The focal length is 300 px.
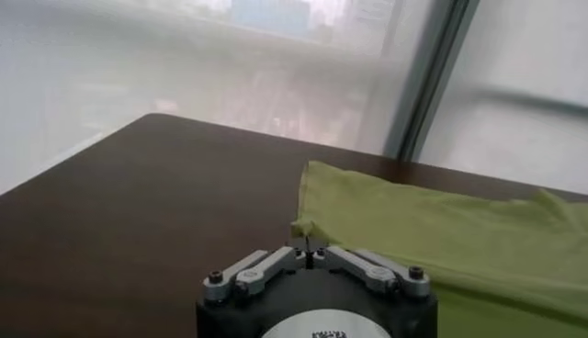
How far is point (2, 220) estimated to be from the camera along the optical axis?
25.9cm

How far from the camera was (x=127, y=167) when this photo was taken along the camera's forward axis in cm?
37.5

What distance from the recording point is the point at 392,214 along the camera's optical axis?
38.9 cm

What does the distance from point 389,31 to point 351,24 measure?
0.083m

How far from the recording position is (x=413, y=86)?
0.686 metres

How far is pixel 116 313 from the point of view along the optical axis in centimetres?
20.4

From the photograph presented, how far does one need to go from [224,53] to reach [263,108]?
147mm

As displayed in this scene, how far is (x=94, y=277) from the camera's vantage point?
0.225 metres

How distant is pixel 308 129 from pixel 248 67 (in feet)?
0.649

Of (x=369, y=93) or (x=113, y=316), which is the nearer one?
(x=113, y=316)

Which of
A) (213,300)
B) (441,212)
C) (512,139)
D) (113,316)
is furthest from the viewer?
(512,139)

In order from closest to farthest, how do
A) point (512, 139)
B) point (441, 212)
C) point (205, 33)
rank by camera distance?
1. point (441, 212)
2. point (205, 33)
3. point (512, 139)

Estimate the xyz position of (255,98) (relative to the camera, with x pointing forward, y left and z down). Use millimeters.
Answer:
(708, 93, -167)

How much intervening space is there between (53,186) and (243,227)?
0.672ft

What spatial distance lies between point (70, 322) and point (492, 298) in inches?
13.16

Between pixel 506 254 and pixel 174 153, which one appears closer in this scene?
pixel 506 254

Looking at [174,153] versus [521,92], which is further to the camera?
[521,92]

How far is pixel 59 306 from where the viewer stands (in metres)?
0.201

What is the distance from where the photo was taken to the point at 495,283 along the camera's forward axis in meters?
0.283

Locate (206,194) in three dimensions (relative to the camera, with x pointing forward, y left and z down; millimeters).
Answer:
(356, 105, 28)

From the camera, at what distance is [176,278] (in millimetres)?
239

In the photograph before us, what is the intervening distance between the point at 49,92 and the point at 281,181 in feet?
2.180

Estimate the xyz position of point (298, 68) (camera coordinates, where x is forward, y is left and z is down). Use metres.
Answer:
(0.680, -0.006, -0.229)
